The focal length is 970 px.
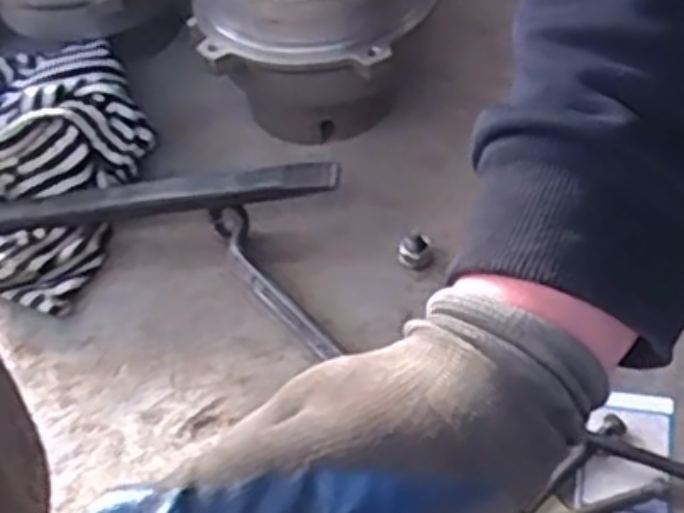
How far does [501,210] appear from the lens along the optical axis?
0.322m

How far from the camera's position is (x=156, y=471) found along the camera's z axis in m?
0.633

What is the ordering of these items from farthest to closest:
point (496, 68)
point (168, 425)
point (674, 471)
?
1. point (496, 68)
2. point (168, 425)
3. point (674, 471)

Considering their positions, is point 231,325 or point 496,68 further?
point 496,68

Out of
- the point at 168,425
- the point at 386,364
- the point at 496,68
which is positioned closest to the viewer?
the point at 386,364

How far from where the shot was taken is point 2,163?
0.753m

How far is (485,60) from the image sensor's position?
0.899m

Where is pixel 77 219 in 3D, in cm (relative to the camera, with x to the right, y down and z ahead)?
(-19.7, -2.9, 74.9)

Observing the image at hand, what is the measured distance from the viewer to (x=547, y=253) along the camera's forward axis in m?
0.305

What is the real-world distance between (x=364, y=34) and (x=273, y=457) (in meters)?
0.497

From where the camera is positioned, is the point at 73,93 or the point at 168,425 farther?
the point at 73,93

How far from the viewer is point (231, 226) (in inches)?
29.22

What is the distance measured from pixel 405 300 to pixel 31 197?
0.299 m

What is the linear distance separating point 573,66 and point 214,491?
0.187 m

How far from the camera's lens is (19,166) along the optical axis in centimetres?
75.5

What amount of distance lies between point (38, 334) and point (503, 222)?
0.485 metres

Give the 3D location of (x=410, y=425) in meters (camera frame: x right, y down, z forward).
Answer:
(0.019, 0.047, 0.269)

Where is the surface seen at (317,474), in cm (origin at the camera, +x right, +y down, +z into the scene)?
(-0.6, 5.8, 26.1)

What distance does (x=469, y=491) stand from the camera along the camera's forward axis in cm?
28.2

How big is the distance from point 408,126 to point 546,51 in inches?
19.92

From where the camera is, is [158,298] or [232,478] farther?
[158,298]

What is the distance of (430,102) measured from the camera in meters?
0.865

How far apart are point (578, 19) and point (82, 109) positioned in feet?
1.653
